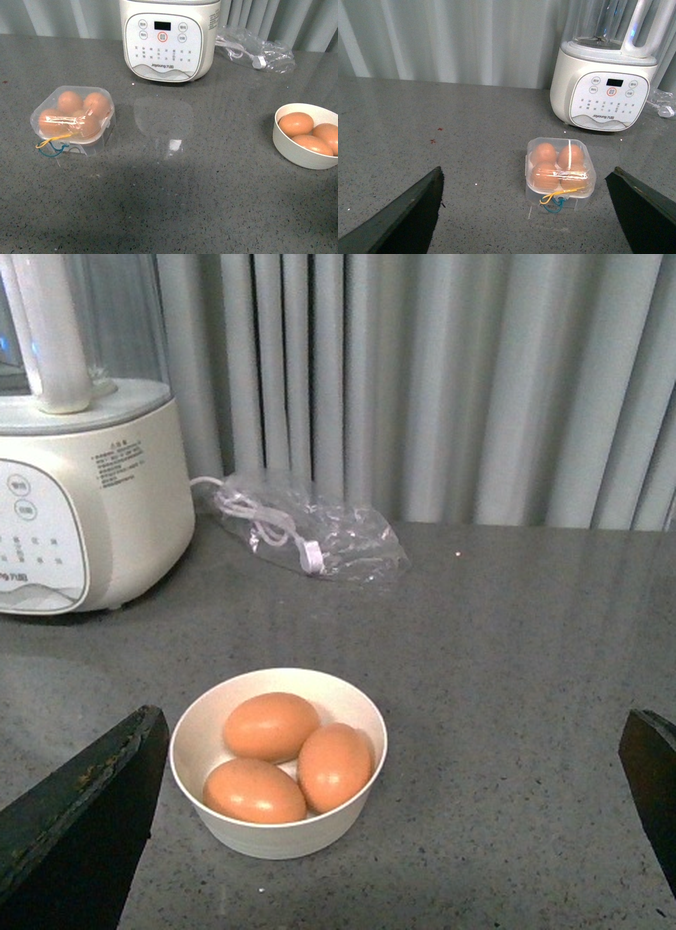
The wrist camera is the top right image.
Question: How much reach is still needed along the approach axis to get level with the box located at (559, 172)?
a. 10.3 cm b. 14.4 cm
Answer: b.

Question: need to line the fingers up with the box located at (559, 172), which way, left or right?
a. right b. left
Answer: a.

